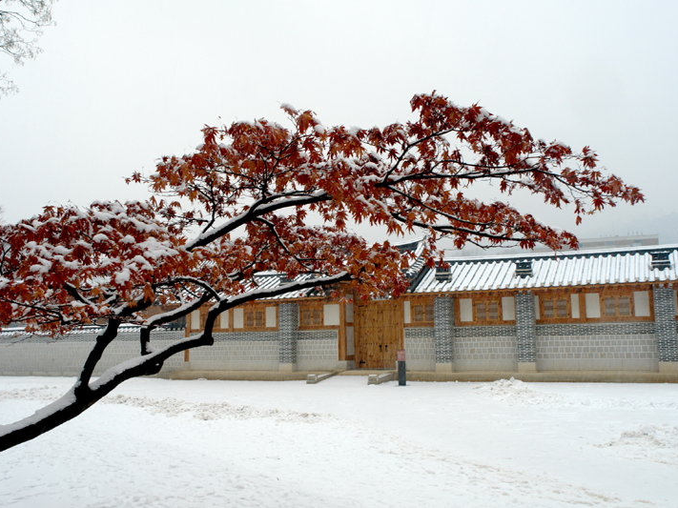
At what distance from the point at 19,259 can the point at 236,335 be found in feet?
54.7

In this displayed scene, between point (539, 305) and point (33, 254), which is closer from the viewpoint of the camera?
point (33, 254)

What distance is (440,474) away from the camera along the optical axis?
6.92 m

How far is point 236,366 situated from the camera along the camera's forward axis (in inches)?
837

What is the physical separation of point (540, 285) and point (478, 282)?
6.87ft

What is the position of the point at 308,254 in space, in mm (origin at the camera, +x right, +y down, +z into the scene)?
(-425, 13, 7056)

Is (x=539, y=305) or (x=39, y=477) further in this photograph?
(x=539, y=305)

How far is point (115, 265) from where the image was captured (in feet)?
12.5

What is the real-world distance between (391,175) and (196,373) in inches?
724

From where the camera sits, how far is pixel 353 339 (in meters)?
20.5

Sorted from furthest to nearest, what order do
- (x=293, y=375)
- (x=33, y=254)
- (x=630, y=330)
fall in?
(x=293, y=375)
(x=630, y=330)
(x=33, y=254)

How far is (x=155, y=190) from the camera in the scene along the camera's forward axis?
527 centimetres

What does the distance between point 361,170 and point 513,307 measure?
14346 mm

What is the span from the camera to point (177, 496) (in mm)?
6115

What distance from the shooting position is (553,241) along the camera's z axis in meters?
5.48

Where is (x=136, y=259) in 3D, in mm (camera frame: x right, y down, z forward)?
(-1507, 42, 3757)

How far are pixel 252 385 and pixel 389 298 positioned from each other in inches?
238

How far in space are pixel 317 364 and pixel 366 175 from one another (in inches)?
638

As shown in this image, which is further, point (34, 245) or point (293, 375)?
point (293, 375)

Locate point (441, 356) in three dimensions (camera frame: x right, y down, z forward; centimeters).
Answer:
(360, 364, 1799)

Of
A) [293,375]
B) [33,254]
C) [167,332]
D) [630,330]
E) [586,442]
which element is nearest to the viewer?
[33,254]

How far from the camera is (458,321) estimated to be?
1835 centimetres

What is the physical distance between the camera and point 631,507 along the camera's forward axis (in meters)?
5.57
